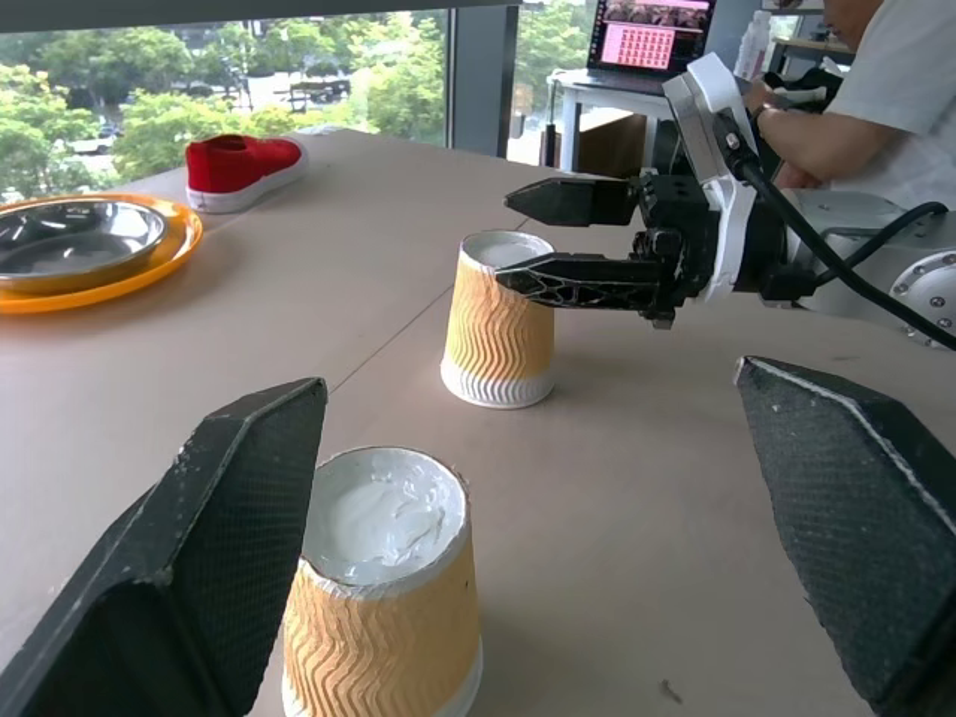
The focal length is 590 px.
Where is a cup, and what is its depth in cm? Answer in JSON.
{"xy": [499, 347], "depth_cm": 33.0}
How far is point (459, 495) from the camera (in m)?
0.17
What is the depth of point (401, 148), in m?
0.75
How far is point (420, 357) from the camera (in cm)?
37.7
